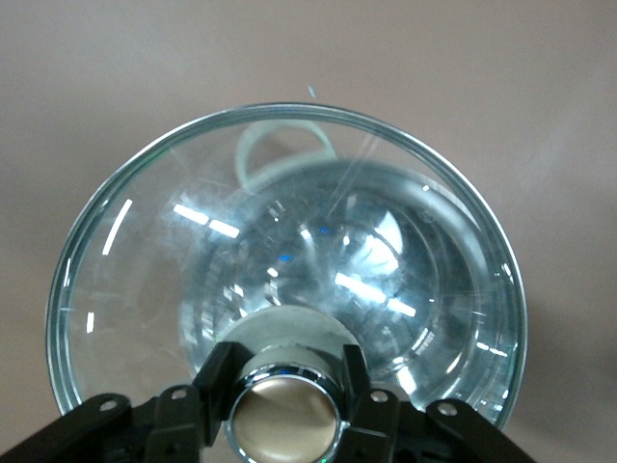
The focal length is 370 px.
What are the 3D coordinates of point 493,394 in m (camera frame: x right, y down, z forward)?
(0.100, 0.088, 0.205)

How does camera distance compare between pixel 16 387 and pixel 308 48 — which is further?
pixel 16 387

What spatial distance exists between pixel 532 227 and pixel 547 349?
0.136 meters

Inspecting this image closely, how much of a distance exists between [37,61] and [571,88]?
528mm

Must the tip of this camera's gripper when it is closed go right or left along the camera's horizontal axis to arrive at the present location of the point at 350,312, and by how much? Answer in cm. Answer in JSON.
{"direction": "right", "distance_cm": 3.5}

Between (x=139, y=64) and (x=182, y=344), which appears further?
(x=139, y=64)

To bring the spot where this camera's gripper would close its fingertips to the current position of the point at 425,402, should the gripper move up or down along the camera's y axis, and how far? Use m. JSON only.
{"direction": "down", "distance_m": 0.035}

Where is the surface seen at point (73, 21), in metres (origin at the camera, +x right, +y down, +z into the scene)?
(-0.232, -0.209, 0.362)

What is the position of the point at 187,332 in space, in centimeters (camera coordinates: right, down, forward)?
(-7.8, 6.1, 23.5)

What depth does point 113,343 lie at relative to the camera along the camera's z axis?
0.717 ft

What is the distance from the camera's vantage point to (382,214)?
22.5cm

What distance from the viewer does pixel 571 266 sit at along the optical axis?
0.389 meters

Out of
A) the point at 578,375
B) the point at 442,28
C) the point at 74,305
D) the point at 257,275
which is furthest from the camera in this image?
the point at 578,375

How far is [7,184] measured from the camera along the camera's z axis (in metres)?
0.388

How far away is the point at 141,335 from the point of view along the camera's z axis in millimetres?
227

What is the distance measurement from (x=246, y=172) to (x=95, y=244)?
95 mm

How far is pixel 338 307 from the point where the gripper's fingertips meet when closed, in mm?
79

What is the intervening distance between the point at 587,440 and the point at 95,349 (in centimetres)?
50.5

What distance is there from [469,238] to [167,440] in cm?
17.7

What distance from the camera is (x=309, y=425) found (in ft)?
0.432

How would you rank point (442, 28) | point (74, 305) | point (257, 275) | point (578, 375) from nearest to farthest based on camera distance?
point (74, 305) → point (257, 275) → point (442, 28) → point (578, 375)

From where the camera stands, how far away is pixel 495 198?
0.380 metres

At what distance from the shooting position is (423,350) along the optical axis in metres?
0.228

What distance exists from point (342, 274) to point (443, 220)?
69mm

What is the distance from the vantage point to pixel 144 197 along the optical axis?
0.209 m

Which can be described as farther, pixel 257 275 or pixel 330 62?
pixel 330 62

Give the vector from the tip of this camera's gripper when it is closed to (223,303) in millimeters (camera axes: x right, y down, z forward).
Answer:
(-45, -20, 69)
